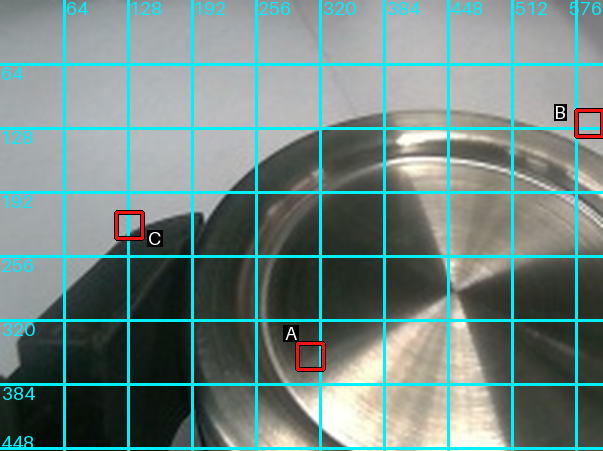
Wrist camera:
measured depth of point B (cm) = 13.0
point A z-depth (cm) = 7.3
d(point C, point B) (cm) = 9.9
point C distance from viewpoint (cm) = 13.4
